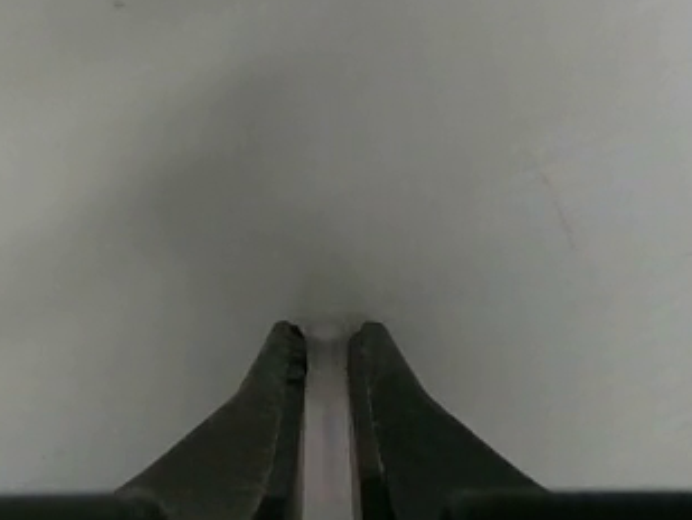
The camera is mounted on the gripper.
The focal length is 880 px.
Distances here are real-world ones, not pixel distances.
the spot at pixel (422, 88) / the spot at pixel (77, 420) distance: 8.5 cm
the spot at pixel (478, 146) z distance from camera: 13.2 cm
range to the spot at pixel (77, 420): 15.9 cm
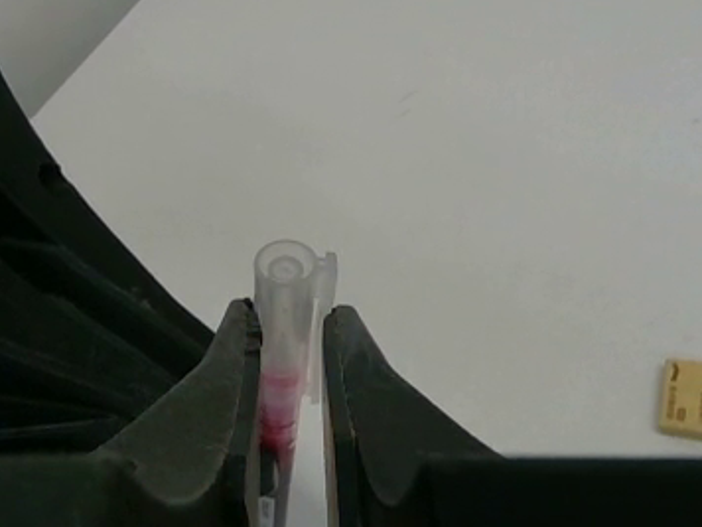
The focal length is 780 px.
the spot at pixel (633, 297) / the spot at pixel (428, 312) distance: 10.5 cm
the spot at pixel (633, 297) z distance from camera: 39.5 cm
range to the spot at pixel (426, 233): 46.0 cm
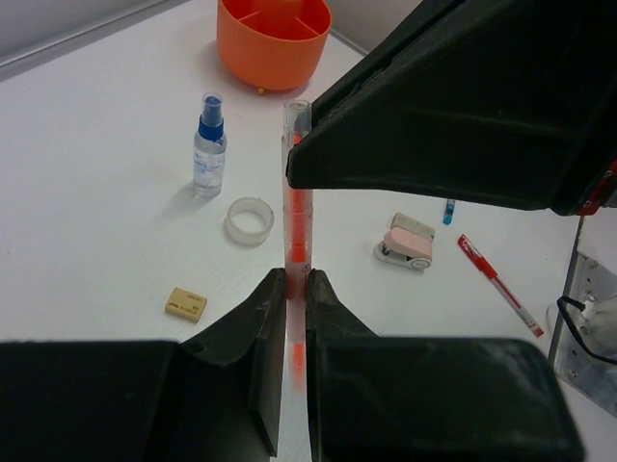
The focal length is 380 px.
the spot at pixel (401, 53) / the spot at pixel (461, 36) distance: 1.6 cm
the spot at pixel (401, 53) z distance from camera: 9.6 cm
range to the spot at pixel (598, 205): 10.6 cm
